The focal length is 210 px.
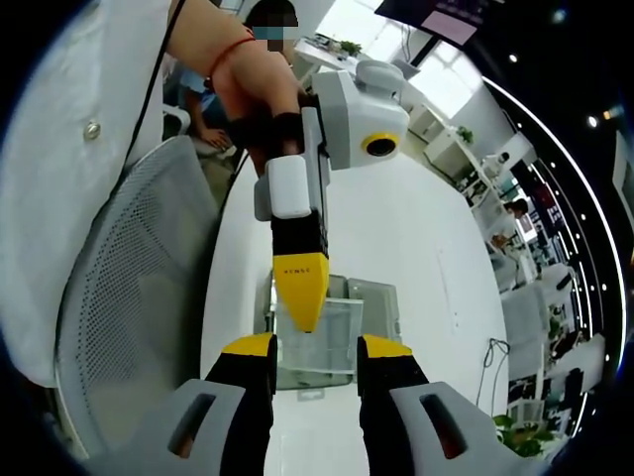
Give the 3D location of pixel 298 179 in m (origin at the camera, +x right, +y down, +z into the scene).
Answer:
(-0.009, -0.031, 0.100)

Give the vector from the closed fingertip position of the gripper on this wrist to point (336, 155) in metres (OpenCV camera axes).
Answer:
(0.010, -0.129, 0.026)

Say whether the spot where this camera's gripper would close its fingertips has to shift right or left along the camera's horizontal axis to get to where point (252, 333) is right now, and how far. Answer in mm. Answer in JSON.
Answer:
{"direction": "left", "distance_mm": 92}

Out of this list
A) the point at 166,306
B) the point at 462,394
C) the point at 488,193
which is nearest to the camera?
the point at 166,306

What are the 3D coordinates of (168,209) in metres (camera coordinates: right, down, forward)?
(-0.168, -0.037, 0.192)

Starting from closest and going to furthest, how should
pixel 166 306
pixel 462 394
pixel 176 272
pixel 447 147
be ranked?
1. pixel 166 306
2. pixel 176 272
3. pixel 462 394
4. pixel 447 147

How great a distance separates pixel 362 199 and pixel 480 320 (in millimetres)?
604

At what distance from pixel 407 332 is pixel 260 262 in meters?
0.316

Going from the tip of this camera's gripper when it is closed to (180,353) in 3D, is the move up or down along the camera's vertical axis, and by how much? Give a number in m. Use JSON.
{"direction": "down", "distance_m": 0.076}

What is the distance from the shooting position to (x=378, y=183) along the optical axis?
0.570m

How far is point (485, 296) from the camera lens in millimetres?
634

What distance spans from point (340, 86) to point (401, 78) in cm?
4.8

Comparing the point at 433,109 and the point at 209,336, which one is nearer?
the point at 209,336

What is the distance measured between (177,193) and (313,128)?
0.187 meters

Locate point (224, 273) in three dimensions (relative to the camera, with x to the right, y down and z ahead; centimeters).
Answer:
(-13.2, 4.3, 27.4)

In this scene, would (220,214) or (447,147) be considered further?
(447,147)

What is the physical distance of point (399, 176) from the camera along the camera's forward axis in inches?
26.29

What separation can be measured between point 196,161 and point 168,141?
58 millimetres

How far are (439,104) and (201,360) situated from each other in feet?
19.127

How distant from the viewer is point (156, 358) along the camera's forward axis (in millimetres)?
149

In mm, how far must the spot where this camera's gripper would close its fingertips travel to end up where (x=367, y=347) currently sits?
42

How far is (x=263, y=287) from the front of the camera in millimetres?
292

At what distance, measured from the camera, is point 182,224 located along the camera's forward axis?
8.82 inches

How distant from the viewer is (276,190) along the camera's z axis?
0.099 m

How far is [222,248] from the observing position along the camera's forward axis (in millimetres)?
290

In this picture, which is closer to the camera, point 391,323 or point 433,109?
point 391,323

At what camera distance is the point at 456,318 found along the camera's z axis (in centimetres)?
46.7
